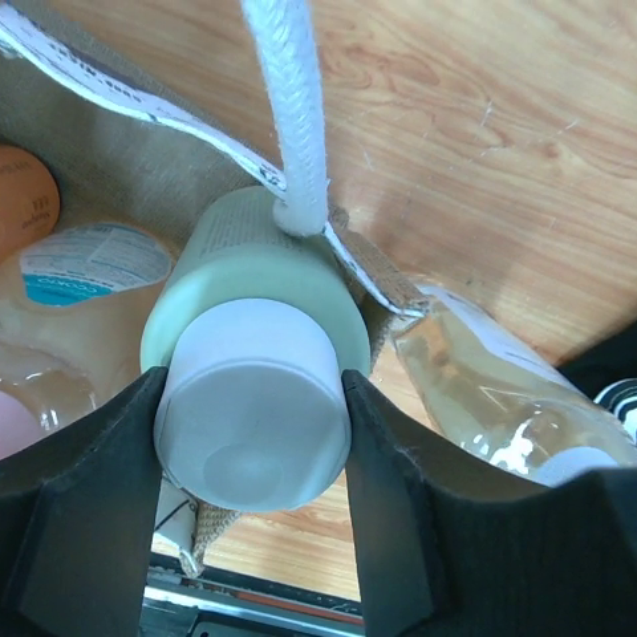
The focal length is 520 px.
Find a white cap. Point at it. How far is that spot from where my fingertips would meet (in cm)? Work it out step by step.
Where the fingertips would meet: at (256, 383), depth ≈ 14.9 cm
White cap: at (251, 434), depth ≈ 12.5 cm
Ahead = object depth - fingertip depth = 12.5 - 14.9 = -2.4 cm
Right of the fingertips ≈ 0.0 cm
Down from the fingertips ≈ 0.9 cm
Distance = √(ahead² + right² + down²) = √((-2.4)² + 0.0² + 0.9²) = 2.6 cm
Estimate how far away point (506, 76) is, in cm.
28.3
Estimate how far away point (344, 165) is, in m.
0.30
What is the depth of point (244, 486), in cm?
13.1
